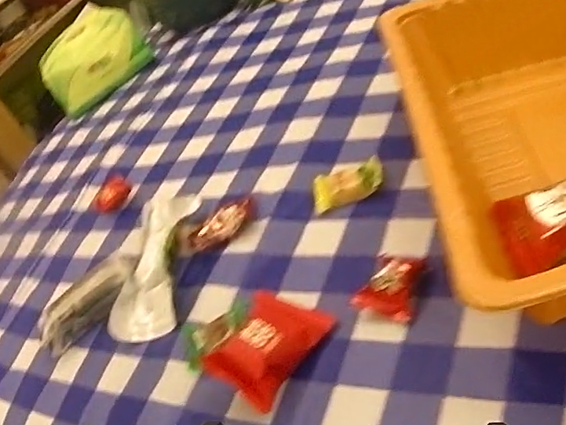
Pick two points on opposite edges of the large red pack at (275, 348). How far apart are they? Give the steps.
Physical size ≈ 3.5 cm
Endpoints: (242, 323), (297, 365)
Size in the image = √((297 − 242)² + (365 − 323)²) = 69 px
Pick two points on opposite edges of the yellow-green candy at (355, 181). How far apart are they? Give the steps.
Physical size ≈ 4.9 cm
Endpoints: (313, 195), (383, 172)
Size in the image = √((383 − 313)² + (195 − 172)²) = 74 px
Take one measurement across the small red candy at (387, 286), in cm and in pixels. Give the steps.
Physical size ≈ 3.2 cm
Endpoints: (380, 317), (394, 257)
Size in the image = √((394 − 380)² + (317 − 257)²) = 62 px
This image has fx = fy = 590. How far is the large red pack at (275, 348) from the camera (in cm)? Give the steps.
Distance from the camera = focal length × physical size / size in the image = 590 × 3.5 / 69 = 29.9 cm
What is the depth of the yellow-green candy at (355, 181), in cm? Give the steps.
Distance from the camera = focal length × physical size / size in the image = 590 × 4.9 / 74 = 39.1 cm
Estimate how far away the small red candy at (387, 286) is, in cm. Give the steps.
Distance from the camera = focal length × physical size / size in the image = 590 × 3.2 / 62 = 30.5 cm
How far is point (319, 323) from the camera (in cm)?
31.3
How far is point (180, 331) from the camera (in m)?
0.35
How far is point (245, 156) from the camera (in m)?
0.45
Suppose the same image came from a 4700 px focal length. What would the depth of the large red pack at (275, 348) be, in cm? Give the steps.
Distance from the camera = focal length × physical size / size in the image = 4700 × 3.5 / 69 = 238.4 cm
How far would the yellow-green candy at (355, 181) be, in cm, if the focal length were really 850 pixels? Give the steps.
Distance from the camera = focal length × physical size / size in the image = 850 × 4.9 / 74 = 56.3 cm
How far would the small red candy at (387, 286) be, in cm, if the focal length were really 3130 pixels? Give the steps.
Distance from the camera = focal length × physical size / size in the image = 3130 × 3.2 / 62 = 161.5 cm
